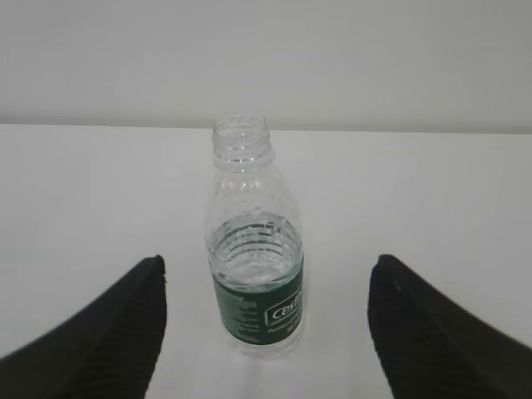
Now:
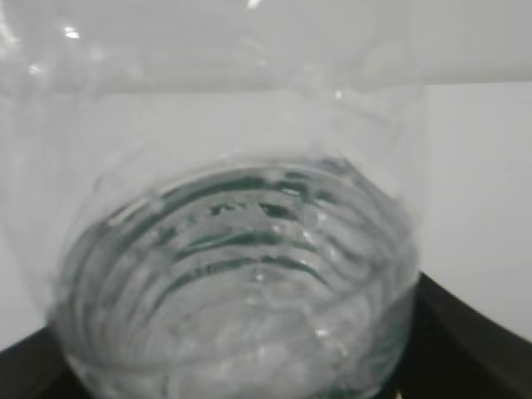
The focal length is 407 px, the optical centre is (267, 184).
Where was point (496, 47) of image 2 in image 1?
[416, 109]
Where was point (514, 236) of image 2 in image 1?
[389, 232]
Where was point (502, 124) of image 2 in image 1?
[406, 165]
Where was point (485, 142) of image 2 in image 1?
[393, 177]
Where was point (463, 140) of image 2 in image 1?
[381, 174]
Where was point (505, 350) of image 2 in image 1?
on the gripper
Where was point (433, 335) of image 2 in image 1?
on the gripper
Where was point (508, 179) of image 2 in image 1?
[397, 201]
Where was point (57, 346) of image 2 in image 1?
on the gripper
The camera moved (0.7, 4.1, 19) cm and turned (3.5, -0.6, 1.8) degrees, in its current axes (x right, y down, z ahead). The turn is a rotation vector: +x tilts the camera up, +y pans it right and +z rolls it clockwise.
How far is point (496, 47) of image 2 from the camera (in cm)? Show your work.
Same point in image 1: (416, 109)
Lens distortion: small
Without the rotation = (416, 109) rotated by (-3.5, 0.6, -1.8) degrees = (417, 130)
Disparity in y = 130 - 47 = 83 px
Pixels from centre = 130 - 184 = -54 px
Depth = (focal length * move down - pixels from centre * move ahead) / disparity = (407 * 4.1 - (-54) * 19) / 83 = (1668.7 - (-1026)) / 83 = 2694.7 / 83 = 32.5 cm
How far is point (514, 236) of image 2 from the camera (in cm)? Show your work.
Same point in image 1: (389, 232)
Lens distortion: small
Without the rotation = (389, 232) rotated by (-3.5, 0.6, -1.8) degrees = (397, 254)
Disparity in x = 397 - 514 = -117 px
Pixels from centre = 397 - 267 = 130 px
Depth = (focal length * move right - pixels from centre * move ahead) / disparity = (407 * 0.7 - 130 * 19) / (-117) = (284.9 - 2470) / (-117) = -2185.1 / (-117) = 18.7 cm
